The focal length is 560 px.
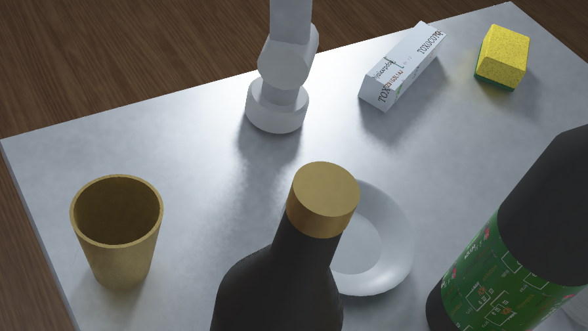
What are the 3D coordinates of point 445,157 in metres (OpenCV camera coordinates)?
(0.190, -0.010, 0.706)

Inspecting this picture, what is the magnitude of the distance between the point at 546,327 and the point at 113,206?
445mm

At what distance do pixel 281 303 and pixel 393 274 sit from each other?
29.8 cm

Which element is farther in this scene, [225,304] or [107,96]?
[107,96]

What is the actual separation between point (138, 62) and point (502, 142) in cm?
160.7

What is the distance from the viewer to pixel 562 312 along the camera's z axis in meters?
0.591

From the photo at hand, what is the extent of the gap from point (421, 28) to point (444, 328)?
1.478 ft

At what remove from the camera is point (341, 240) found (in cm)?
59.1

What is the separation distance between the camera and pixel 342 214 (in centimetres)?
23.6

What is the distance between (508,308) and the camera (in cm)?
45.7

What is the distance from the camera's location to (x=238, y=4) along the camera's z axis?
7.912 feet

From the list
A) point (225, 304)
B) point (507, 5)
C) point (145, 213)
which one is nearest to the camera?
point (225, 304)

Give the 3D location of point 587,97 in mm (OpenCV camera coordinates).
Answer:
(440, -102, 847)

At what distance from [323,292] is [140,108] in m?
0.437

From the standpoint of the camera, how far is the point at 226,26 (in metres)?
2.301

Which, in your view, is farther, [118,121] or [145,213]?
[118,121]

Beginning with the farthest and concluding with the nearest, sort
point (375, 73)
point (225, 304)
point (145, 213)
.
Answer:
1. point (375, 73)
2. point (145, 213)
3. point (225, 304)

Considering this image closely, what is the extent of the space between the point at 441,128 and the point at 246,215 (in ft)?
0.993

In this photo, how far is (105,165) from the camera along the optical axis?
1.962 feet

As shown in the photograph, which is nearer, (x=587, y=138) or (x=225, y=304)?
(x=225, y=304)

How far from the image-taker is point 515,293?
44.3 centimetres

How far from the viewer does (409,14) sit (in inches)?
103.16

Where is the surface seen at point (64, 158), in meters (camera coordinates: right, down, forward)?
(-0.242, -0.007, 0.594)
